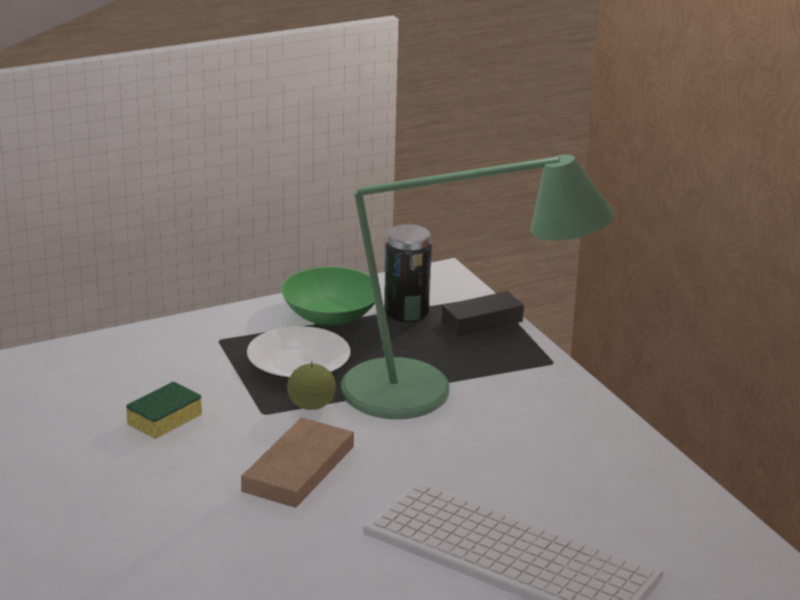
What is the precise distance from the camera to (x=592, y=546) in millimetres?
2208

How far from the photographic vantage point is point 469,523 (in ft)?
7.349

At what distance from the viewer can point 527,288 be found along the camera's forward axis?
4834 millimetres

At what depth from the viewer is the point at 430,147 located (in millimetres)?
5706

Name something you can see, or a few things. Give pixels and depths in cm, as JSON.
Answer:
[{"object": "jar", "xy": [407, 273], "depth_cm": 270.3}, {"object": "block", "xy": [482, 313], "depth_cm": 271.7}]

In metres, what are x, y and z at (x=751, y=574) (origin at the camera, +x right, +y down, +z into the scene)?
(0.437, 0.341, 2.187)

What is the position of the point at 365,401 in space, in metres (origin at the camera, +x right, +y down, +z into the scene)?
(-0.049, 0.144, 2.497)

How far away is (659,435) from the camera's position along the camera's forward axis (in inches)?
97.32

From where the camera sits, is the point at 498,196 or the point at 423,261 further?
the point at 498,196

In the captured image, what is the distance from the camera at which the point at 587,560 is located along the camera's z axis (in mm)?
2176

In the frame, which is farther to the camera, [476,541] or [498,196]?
[498,196]

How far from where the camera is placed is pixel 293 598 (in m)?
2.121

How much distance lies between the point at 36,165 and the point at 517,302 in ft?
2.620

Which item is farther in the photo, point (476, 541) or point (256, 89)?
point (256, 89)

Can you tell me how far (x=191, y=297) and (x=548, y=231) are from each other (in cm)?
91.5

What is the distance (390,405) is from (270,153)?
68.2 centimetres

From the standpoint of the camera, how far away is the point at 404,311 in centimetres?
273.4

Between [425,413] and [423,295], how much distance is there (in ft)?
0.952
